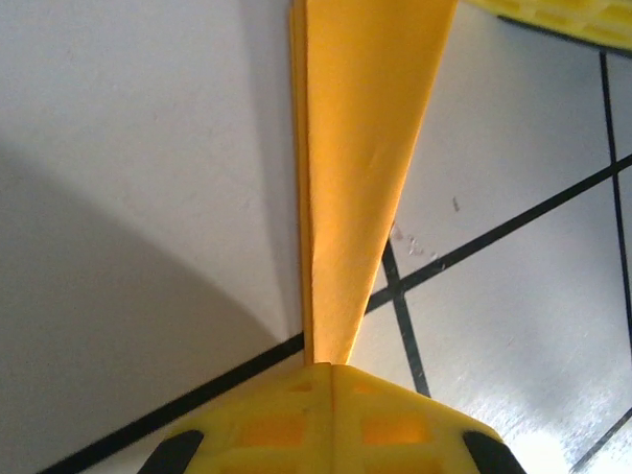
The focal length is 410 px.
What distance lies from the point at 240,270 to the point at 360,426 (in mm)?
37

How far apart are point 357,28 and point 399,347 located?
76 mm

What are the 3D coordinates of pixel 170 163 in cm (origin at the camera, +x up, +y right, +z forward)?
(1.3, -2.7, 7.6)

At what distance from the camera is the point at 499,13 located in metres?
0.101

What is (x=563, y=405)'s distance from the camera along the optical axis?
142mm

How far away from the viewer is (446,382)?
114 millimetres

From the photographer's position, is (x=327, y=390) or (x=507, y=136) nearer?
(x=327, y=390)

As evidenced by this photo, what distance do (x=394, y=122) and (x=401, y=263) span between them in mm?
34

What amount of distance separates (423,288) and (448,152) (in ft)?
0.117

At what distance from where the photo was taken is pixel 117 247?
0.073 m

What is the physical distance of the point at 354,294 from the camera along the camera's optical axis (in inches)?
3.75

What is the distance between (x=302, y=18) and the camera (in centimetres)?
8.3

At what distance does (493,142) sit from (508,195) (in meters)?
0.016

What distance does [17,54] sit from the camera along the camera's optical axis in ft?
0.209

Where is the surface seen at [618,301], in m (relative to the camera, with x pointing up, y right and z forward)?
(-0.024, 0.113, 0.152)

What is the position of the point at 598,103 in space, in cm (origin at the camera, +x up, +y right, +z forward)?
(4.4, 9.3, 13.3)

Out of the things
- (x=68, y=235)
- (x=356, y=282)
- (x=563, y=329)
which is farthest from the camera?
(x=563, y=329)

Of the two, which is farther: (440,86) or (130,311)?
(440,86)

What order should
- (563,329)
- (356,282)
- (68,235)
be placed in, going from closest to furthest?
(68,235) → (356,282) → (563,329)

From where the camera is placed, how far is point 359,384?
8.1 cm

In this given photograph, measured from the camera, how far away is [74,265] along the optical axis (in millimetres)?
70

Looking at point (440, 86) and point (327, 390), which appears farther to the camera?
point (440, 86)

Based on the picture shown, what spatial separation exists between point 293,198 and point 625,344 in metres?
0.151
